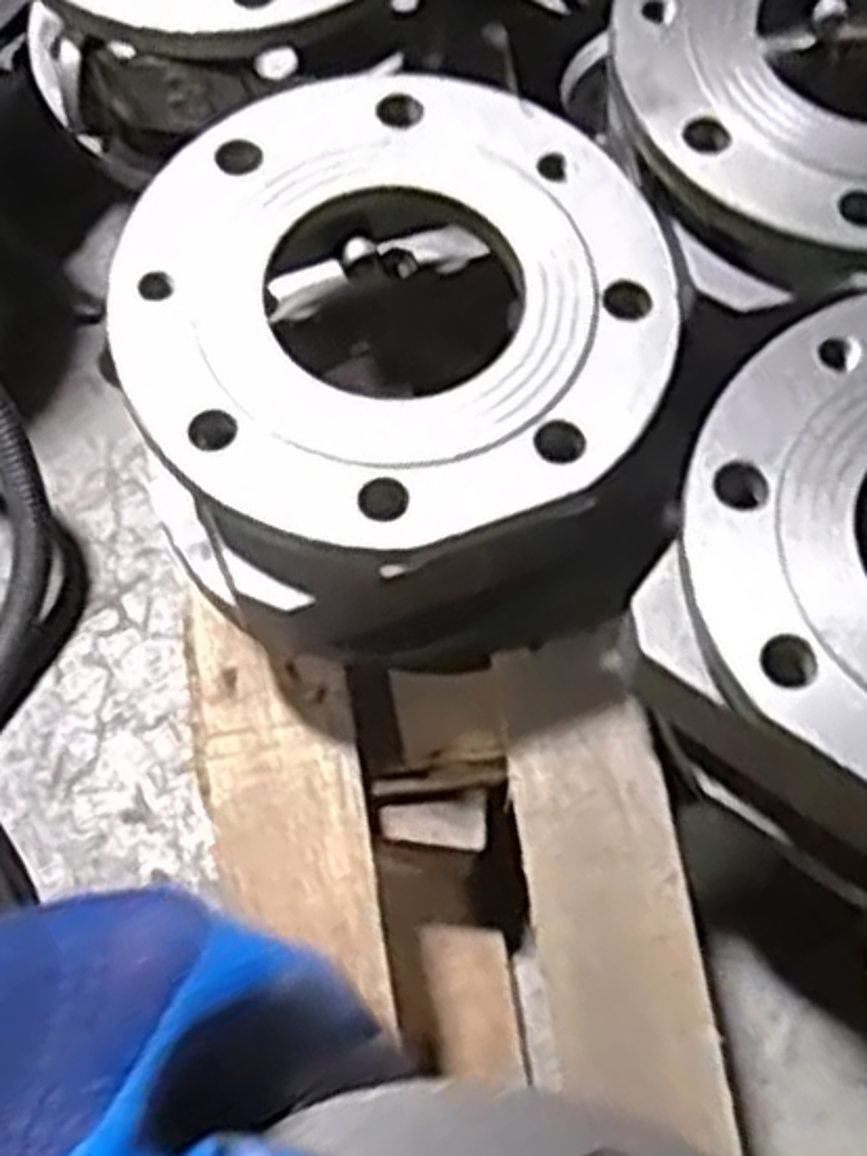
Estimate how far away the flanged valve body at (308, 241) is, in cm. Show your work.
Edge pixels: (394, 72), (394, 658)
Physical span ≈ 24.3 cm
Span in pixels = 658 − 72 = 586 px
Focal length ≈ 1440 px
Depth = focal length × physical span / span in pixels = 1440 × 24.3 / 586 = 59.7 cm
